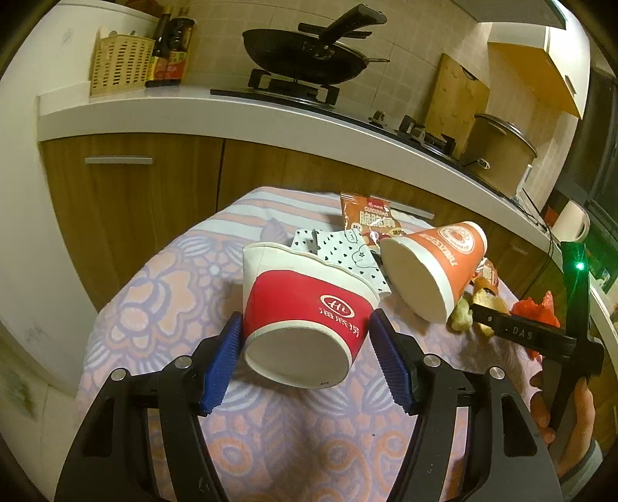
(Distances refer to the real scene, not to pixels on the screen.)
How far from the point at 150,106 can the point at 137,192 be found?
144 millimetres

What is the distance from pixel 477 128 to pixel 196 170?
0.840 metres

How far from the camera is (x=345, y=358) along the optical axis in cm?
9.6

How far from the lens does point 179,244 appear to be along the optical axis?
0.598ft

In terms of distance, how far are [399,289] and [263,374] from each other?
15.8cm

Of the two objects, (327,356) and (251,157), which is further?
(251,157)

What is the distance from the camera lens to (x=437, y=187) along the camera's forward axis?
1.150ft

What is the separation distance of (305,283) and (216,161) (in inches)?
10.62

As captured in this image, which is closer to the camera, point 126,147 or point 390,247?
point 390,247

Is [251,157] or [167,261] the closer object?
[167,261]

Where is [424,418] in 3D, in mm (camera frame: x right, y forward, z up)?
(31, 47, -43)

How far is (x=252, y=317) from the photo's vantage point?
0.336 ft

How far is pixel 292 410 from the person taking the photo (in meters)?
0.118

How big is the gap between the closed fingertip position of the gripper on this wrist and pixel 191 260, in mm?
109

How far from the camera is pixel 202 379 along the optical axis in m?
0.064

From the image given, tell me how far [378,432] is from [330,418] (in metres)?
0.035

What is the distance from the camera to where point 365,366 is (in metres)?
0.154

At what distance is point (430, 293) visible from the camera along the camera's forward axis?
18.2cm

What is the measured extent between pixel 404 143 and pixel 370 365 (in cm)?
39.1

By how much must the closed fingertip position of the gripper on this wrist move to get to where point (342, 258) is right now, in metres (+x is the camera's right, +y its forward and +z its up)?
(0.030, 0.079, 0.033)

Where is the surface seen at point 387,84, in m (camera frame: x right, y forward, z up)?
(0.300, 0.694, 0.652)

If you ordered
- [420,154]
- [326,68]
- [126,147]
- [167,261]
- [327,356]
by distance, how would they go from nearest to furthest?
[327,356] < [167,261] < [126,147] < [420,154] < [326,68]

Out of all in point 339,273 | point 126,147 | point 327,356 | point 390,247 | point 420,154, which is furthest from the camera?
point 420,154

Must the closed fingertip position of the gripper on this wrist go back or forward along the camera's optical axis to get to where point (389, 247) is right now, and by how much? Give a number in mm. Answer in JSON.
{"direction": "forward", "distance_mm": 81}

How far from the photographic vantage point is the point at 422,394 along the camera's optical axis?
0.060 meters

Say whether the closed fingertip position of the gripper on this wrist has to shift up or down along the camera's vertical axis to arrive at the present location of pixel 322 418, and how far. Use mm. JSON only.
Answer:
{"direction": "down", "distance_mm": 63}

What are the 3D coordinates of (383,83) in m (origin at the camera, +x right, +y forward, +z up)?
(0.282, 0.691, 0.650)
